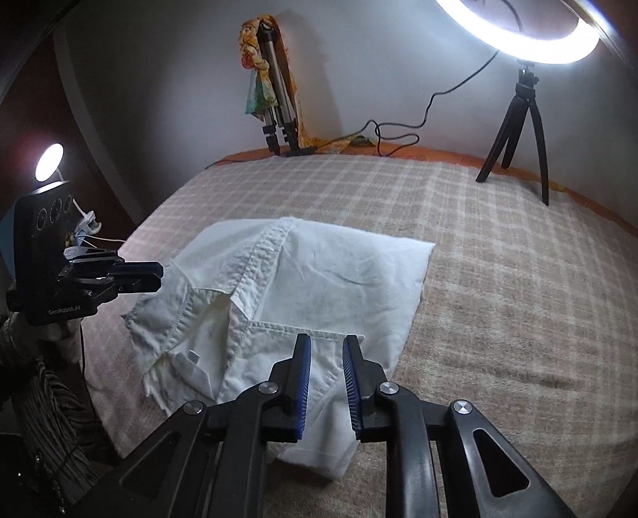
In camera coordinates, pixel (357, 150) has a depth of 43.6 cm.
Measured in 3D, the distance from pixel (357, 150) to pixel (307, 112) is 15.4 cm.
In this image, the depth of pixel (499, 326) is roughly 16.2 cm.
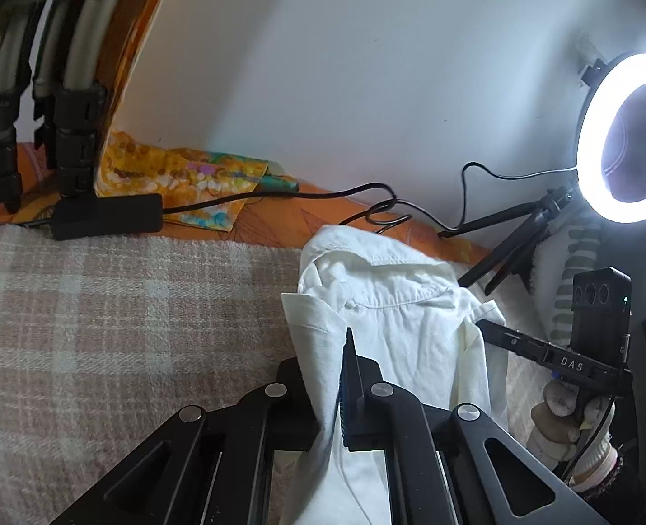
In camera coordinates, the bed located at (108, 316) has a depth of 9.8 cm.
Measured in 3D, the distance from the bed located at (108, 316) to pixel (234, 209) is 10.6 cm.
In this image, the depth of pixel (559, 207) is roughly 25.4 cm.
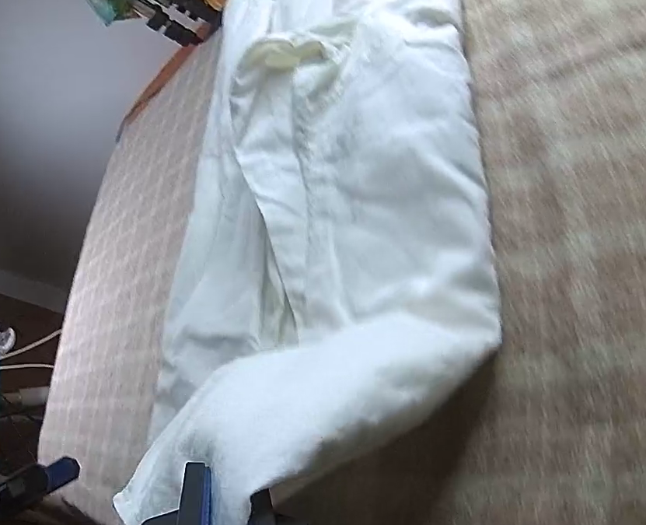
In camera coordinates, the white garment located at (333, 215) has a depth of 25.0 cm.
Measured in 3D, the distance from pixel (141, 386) to the white garment located at (333, 215) is 21.6 cm.
In this image, the depth of pixel (204, 358) is roughly 28.6 cm.
